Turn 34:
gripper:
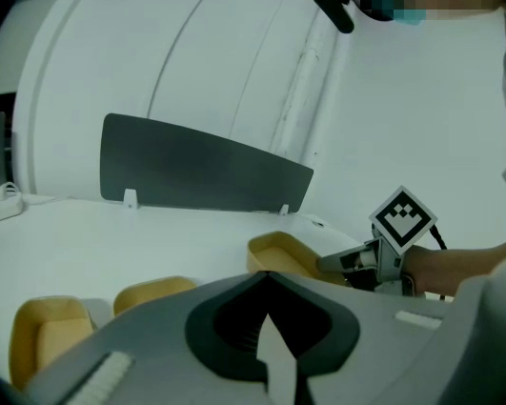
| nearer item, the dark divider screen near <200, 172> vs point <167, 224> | point <167, 224> |
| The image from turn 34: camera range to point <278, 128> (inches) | 23.8 |
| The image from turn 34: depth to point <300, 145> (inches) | 28.2 |
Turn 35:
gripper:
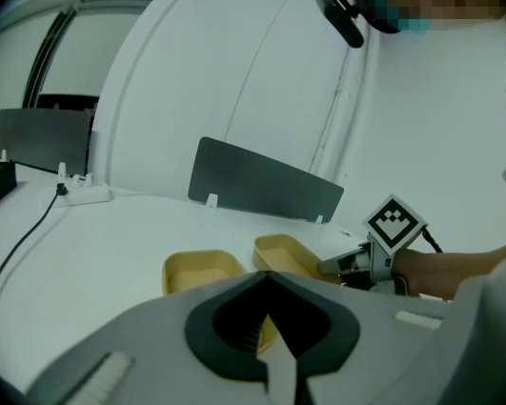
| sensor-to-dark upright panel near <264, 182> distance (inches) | 23.2 |
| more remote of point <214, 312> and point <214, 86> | point <214, 86> |
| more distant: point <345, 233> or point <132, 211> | point <345, 233> |
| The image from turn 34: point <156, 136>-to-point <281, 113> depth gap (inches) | 10.7 |
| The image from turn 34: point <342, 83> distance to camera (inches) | 25.5 |
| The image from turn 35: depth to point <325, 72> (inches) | 23.6 |
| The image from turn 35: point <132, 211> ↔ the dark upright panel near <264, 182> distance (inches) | 18.5 |
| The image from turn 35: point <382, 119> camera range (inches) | 27.0 |
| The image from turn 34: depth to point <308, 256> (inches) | 10.0 |
